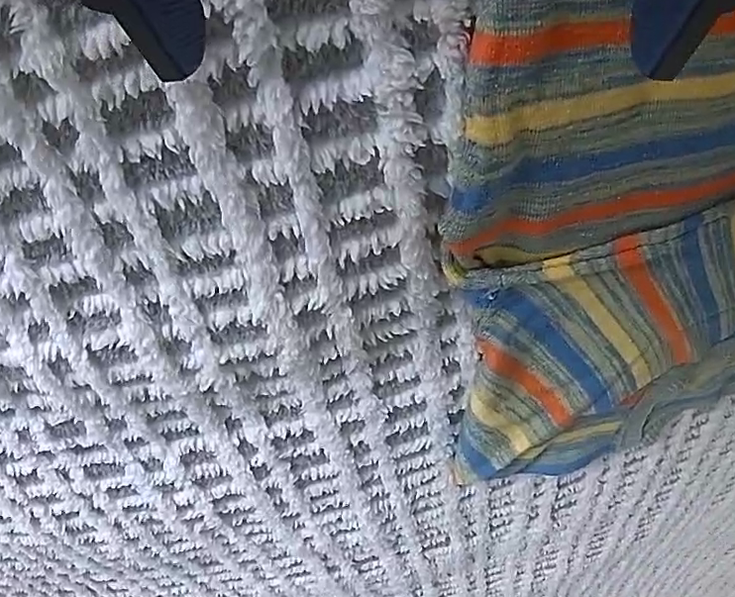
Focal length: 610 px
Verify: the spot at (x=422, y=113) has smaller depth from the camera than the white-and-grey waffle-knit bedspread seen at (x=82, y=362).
yes
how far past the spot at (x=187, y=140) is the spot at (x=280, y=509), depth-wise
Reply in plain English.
About 203 mm further away.
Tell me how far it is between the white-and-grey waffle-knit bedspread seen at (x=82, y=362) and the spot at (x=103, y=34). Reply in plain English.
Straight line: 160 mm.
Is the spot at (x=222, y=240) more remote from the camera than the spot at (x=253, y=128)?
yes
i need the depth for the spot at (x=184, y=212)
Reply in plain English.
212 mm or so.
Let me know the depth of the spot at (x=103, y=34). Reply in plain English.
The depth is 152 mm.
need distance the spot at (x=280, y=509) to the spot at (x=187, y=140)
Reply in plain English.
Around 278 mm.
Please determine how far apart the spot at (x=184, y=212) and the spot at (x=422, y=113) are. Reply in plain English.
Approximately 91 mm.
